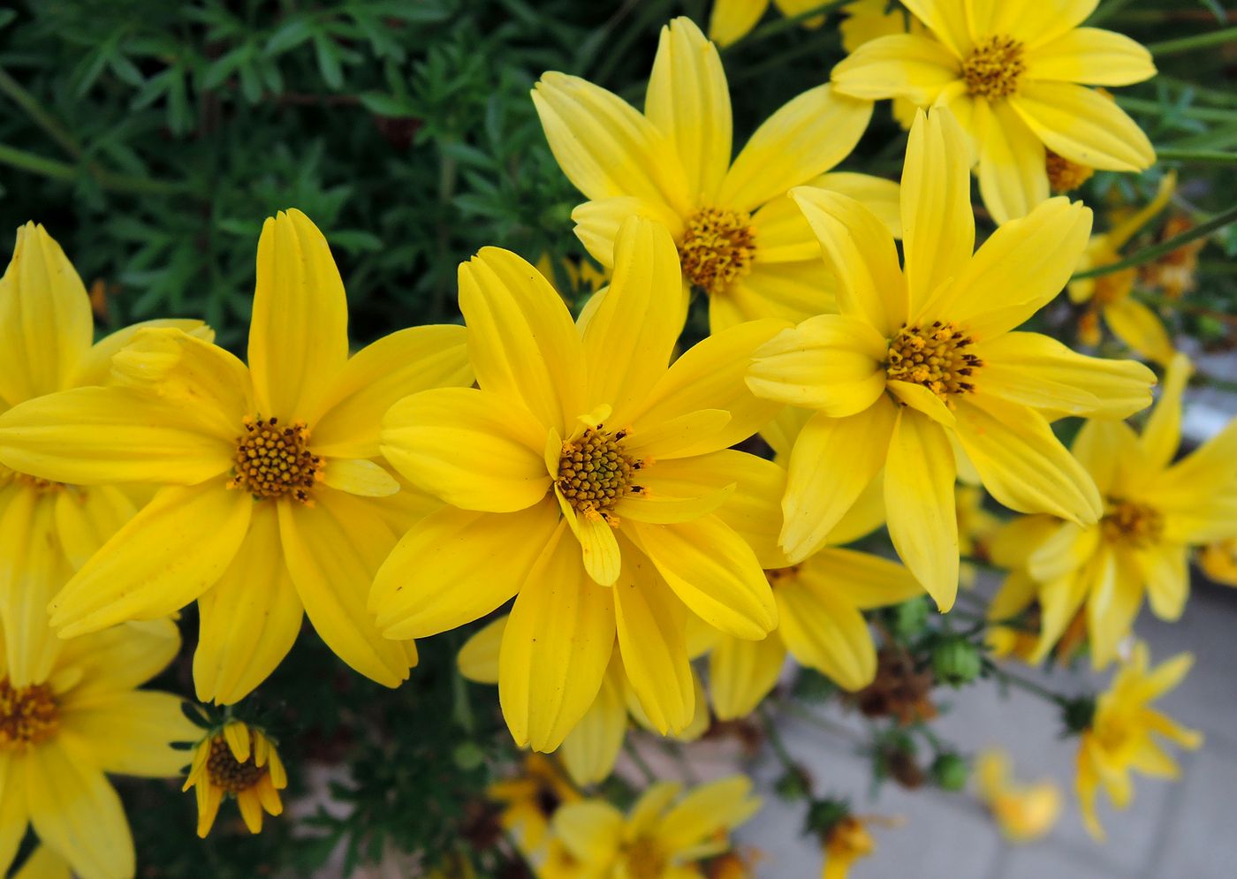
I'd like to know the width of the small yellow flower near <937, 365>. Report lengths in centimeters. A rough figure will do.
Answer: 4 centimeters
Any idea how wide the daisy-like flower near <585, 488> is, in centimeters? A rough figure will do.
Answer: 5 centimeters
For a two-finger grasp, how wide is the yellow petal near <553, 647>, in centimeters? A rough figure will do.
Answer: 1 centimeter
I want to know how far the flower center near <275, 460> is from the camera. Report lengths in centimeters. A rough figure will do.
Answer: 13 centimeters
